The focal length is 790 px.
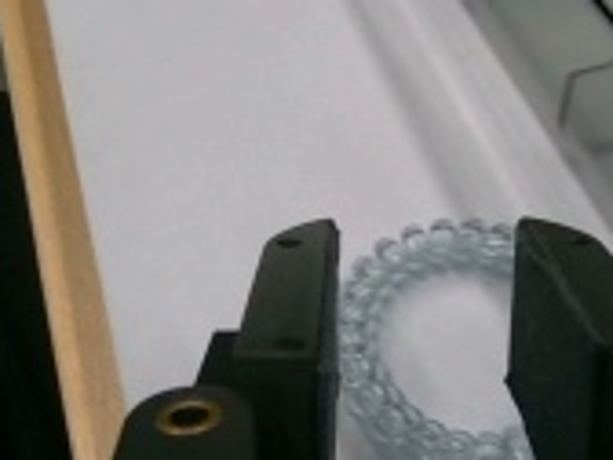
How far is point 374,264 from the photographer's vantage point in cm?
15.9

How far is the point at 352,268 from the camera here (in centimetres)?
16.0

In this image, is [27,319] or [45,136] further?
[27,319]

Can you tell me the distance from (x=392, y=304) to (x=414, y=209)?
0.024 meters

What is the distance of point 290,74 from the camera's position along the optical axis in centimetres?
19.5

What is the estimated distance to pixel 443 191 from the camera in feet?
0.556

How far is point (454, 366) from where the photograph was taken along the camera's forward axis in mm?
145

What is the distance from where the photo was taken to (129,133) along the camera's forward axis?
18.7 centimetres

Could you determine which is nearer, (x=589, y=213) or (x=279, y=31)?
(x=589, y=213)

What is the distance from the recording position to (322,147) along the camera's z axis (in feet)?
0.589

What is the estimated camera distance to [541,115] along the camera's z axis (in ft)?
0.571

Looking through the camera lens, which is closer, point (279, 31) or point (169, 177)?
point (169, 177)

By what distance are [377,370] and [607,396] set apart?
0.252ft

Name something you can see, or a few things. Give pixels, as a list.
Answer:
- bead bracelet (417,348)

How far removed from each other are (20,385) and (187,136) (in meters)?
0.108

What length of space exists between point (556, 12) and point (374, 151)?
50 mm

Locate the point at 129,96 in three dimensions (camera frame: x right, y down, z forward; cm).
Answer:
(-4.2, -3.2, 19.4)

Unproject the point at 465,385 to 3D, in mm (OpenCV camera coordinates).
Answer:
(29, 28, 142)
